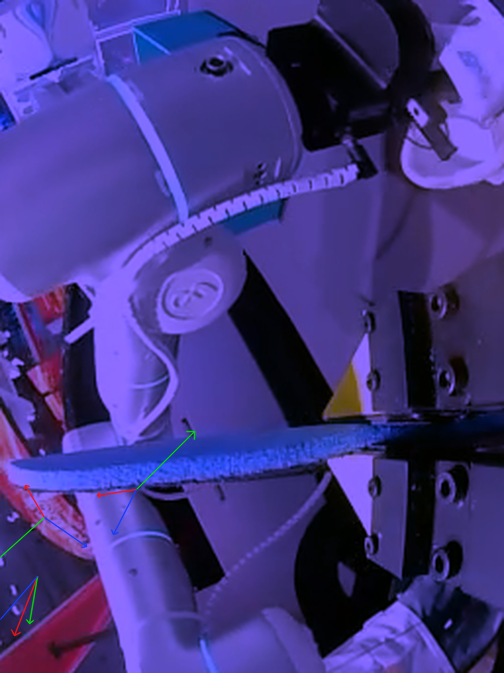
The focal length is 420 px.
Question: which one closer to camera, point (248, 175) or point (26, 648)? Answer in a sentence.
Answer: Of the two, point (248, 175) and point (26, 648), the one nearest the camera is point (248, 175).

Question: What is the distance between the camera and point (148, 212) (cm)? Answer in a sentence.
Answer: In camera coordinates, point (148, 212) has a depth of 20.0 cm.

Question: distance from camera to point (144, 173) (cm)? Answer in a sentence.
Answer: Point (144, 173) has a depth from the camera of 18.2 cm.

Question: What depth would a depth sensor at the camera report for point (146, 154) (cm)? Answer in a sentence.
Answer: The depth of point (146, 154) is 17.7 cm.

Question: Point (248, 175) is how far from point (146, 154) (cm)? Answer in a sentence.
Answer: The actual distance between point (146, 154) and point (248, 175) is close to 5.4 cm.

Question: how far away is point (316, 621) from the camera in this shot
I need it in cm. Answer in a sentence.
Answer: In camera coordinates, point (316, 621) has a depth of 231.9 cm.

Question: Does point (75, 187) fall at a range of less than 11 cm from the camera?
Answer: no

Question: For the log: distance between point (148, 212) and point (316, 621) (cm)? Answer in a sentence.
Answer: The distance from point (148, 212) to point (316, 621) is 291.9 cm.

